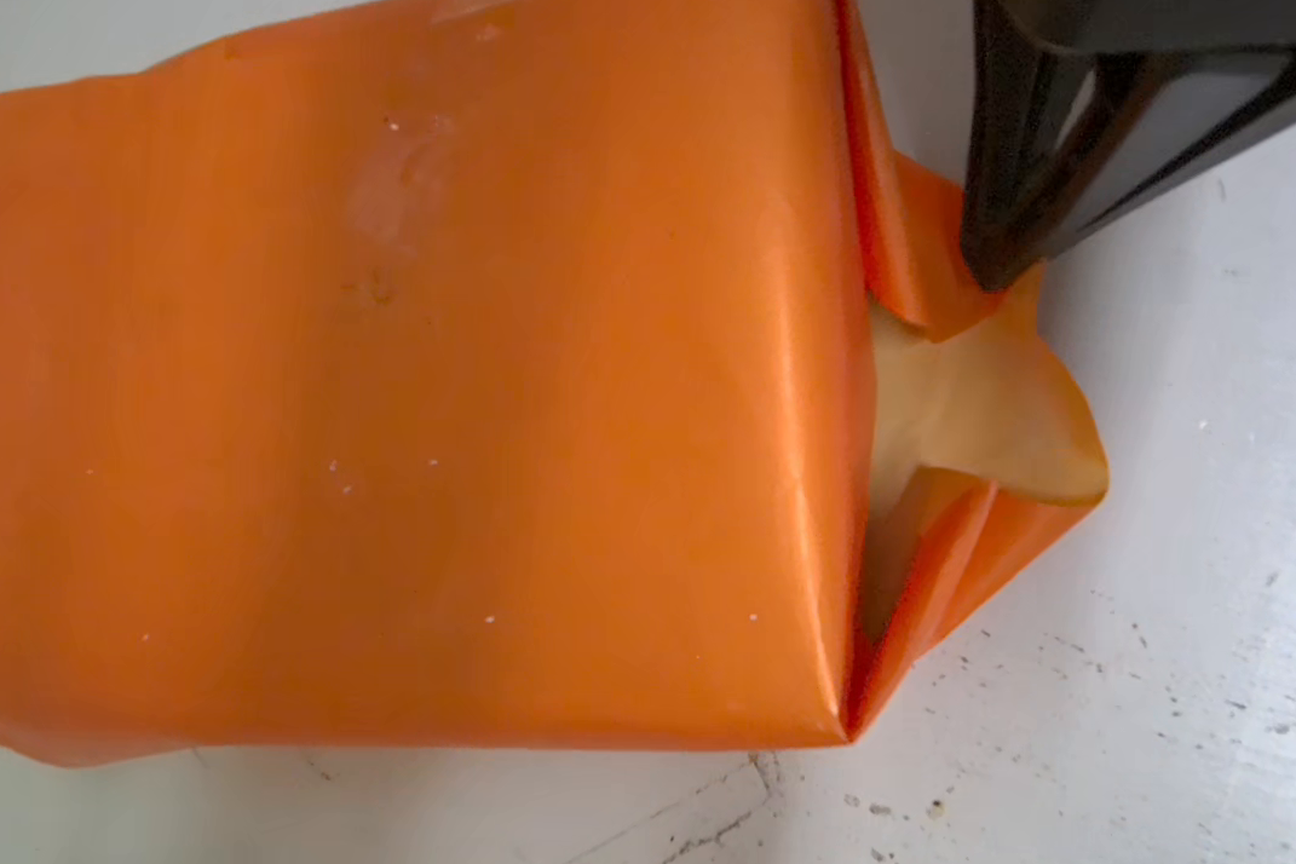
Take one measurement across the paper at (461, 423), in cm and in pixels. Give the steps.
Real size ≈ 14.1 cm
Endpoints: (360, 6), (540, 748)
Apparent size = sqrt((540 - 360)^2 + (748 - 6)^2) = 764 px
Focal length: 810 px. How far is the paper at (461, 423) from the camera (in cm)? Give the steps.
Distance = focal length * real size / apparent size = 810 * 14.1 / 764 = 14.9 cm
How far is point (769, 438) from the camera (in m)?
0.137
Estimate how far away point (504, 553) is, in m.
0.148
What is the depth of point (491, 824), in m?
0.227
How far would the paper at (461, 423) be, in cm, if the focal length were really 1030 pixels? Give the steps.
Distance = focal length * real size / apparent size = 1030 * 14.1 / 764 = 19.0 cm
